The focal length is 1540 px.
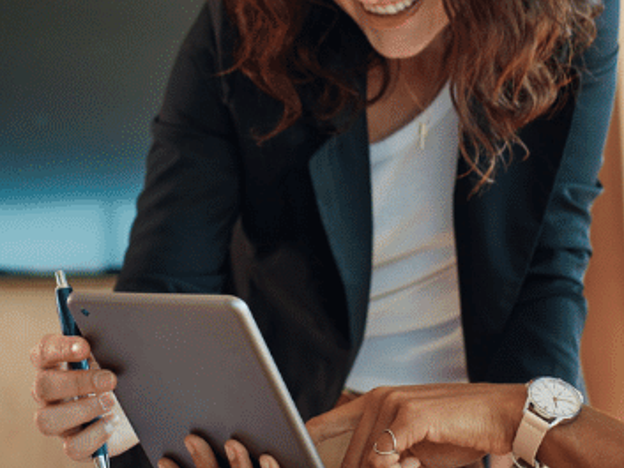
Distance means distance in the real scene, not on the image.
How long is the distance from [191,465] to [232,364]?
0.63 feet

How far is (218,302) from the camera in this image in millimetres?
1018

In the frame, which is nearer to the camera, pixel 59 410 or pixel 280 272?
pixel 59 410

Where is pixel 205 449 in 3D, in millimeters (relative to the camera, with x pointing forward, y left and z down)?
(1171, 80, 162)

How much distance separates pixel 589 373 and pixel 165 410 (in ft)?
6.93

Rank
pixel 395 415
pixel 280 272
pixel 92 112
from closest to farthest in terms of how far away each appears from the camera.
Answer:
pixel 395 415 < pixel 280 272 < pixel 92 112

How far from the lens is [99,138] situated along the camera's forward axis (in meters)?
3.23

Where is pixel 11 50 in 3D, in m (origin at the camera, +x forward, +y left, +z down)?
(3.23, 0.64, -0.39)

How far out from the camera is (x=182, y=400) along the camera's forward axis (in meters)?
1.15

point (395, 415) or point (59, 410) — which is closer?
point (395, 415)

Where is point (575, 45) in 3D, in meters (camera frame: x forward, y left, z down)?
(1.59, -0.27, -0.20)

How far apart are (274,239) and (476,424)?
604 mm

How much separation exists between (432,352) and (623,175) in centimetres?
137

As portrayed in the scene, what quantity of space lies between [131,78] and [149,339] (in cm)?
217

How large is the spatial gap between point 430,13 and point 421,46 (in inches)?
1.4

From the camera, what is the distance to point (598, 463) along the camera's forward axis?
102 cm

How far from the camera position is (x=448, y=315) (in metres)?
1.65

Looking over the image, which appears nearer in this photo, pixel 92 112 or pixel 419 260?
pixel 419 260

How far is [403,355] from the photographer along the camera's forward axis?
5.39ft

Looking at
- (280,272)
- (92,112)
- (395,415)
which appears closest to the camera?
(395,415)

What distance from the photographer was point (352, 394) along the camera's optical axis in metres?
1.61

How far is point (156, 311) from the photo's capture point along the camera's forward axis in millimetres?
1090

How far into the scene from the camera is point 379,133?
1.65 meters
